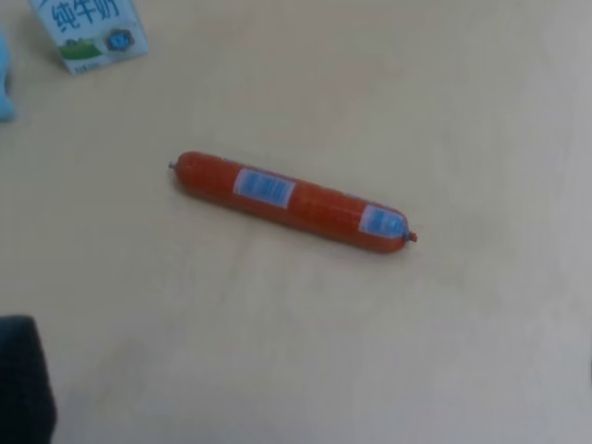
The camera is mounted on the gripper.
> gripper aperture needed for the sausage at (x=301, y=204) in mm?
It's about 28 mm across.
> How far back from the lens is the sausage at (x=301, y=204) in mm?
Roughly 428 mm from the viewpoint.
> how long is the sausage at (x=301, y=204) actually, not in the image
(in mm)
I'd put the sausage at (x=301, y=204) at 170 mm.
